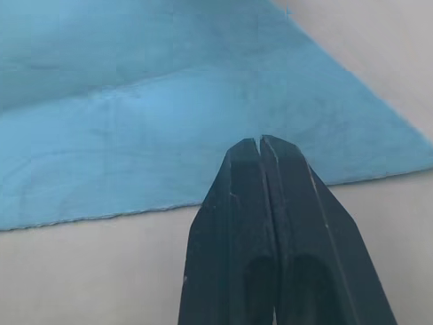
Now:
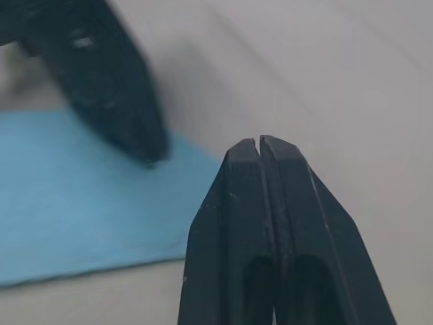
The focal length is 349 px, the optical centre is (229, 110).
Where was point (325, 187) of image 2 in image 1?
on the gripper
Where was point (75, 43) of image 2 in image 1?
moved
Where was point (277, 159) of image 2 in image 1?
on the gripper
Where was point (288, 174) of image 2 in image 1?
on the gripper
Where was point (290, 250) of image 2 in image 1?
on the gripper
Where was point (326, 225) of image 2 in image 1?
on the gripper
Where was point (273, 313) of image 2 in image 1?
on the gripper
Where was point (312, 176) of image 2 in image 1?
on the gripper
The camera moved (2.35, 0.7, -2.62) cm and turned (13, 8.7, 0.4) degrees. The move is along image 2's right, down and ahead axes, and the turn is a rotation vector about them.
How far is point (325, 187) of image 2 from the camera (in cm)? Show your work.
In image 1: it moves with the camera, so can't triangulate
Depth ≈ 7.0 cm
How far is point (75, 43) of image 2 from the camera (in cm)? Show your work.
In image 1: it moved, so can't triangulate
Depth ≈ 13.3 cm
